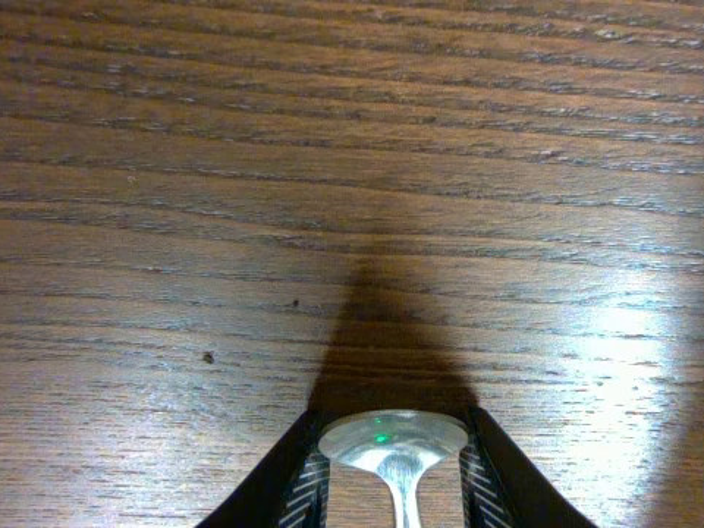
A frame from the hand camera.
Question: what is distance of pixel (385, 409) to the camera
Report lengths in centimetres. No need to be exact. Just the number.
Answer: 9

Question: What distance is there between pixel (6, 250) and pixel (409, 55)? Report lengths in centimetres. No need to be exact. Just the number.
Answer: 7

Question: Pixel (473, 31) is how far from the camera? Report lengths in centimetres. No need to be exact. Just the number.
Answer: 7

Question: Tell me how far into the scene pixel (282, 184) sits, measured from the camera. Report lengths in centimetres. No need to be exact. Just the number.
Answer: 8

